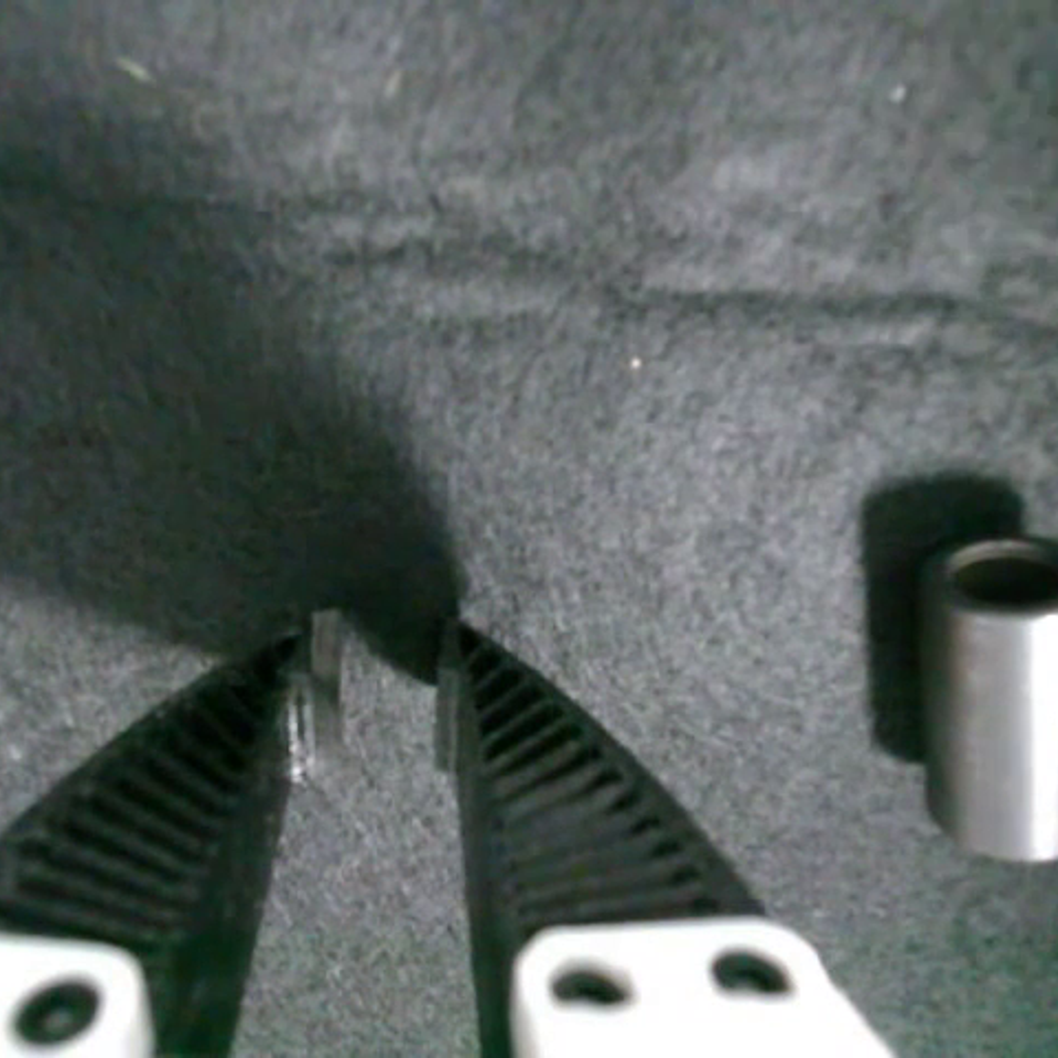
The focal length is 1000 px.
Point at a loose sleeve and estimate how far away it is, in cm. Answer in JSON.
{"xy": [1019, 695], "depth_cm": 11.1}
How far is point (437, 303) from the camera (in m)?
0.108
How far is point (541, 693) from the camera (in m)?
0.110
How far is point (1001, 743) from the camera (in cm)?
11.5
